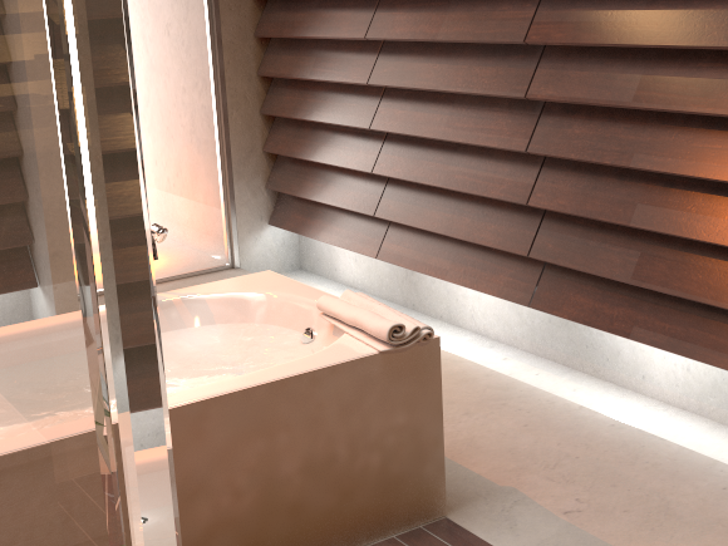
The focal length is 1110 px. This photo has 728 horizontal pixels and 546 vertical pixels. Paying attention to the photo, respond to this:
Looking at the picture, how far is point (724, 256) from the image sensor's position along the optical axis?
3.37 metres

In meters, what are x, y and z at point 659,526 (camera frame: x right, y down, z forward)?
(0.75, 0.64, 2.87)

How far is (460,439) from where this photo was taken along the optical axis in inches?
136

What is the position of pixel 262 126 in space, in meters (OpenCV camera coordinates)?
(-0.51, -0.73, 5.53)

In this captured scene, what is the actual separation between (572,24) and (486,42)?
16.5 inches

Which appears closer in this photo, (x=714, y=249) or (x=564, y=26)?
(x=714, y=249)

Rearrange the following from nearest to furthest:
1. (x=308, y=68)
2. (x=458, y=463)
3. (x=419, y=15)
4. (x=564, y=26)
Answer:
(x=458, y=463)
(x=564, y=26)
(x=419, y=15)
(x=308, y=68)

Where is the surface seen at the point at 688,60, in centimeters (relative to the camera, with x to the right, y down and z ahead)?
(97, -63, 335)

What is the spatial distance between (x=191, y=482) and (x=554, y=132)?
1.93 meters

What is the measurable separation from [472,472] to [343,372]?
0.72m

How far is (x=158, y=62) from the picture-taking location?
520 cm

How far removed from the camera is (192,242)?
18.0 ft

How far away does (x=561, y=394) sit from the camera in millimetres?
3948

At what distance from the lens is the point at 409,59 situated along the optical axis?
4.47 m

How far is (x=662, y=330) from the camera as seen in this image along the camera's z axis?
358 cm

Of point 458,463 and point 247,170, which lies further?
point 247,170

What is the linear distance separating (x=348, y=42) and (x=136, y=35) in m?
1.02

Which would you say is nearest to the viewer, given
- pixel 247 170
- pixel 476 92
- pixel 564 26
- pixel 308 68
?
pixel 564 26

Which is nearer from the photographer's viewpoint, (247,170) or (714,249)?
(714,249)

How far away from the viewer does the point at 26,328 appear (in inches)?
12.6

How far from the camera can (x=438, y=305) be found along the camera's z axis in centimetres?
484

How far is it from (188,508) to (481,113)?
2.16 m

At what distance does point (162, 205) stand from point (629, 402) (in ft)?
8.27
